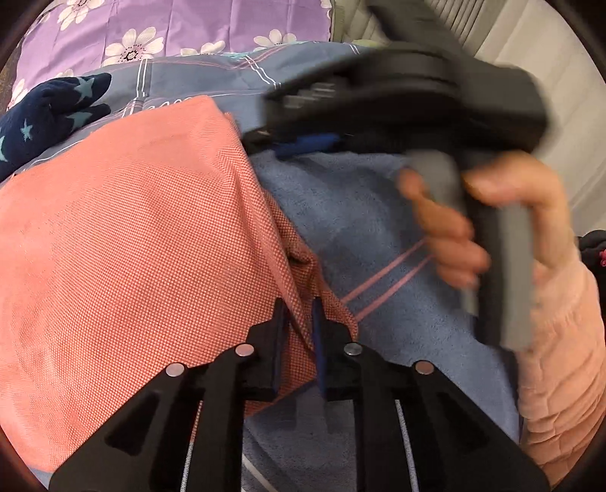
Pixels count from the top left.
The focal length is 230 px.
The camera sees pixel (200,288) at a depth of 10.7 centimeters.
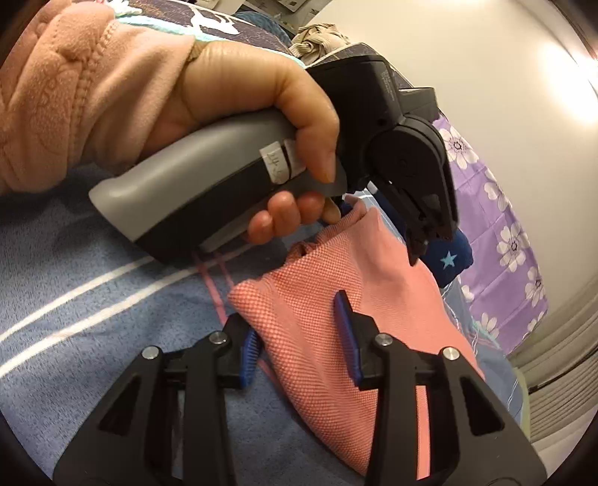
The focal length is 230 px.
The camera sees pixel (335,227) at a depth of 16.0 centimeters.
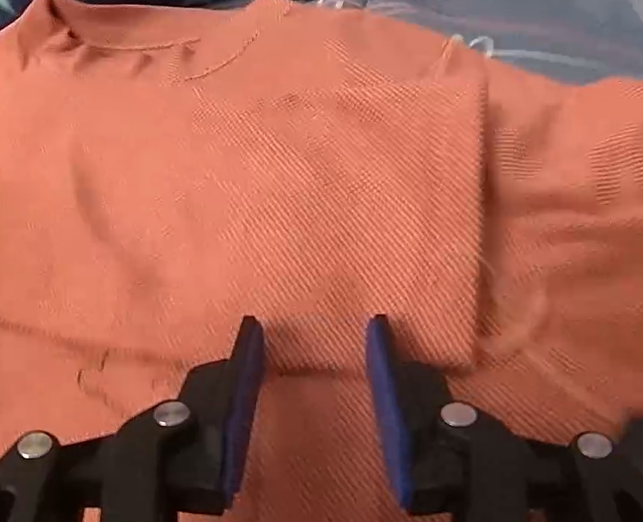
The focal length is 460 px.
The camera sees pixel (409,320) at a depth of 12.0 centimeters.
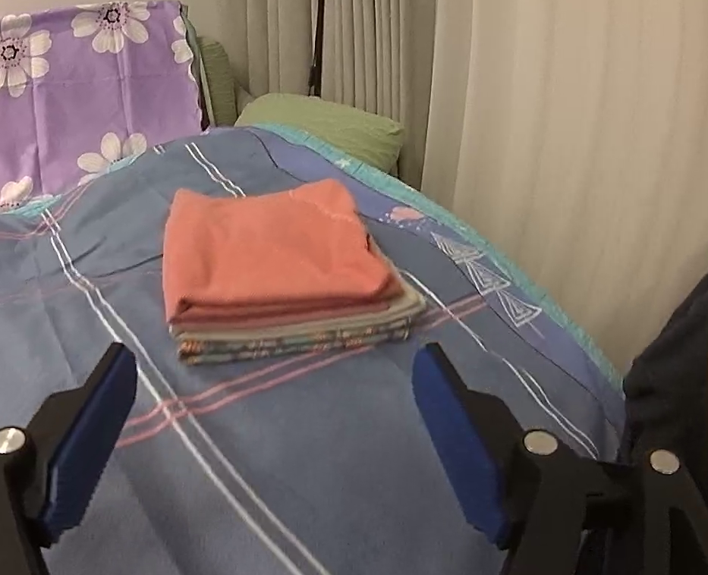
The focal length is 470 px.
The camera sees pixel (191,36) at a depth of 120.6 centimeters.
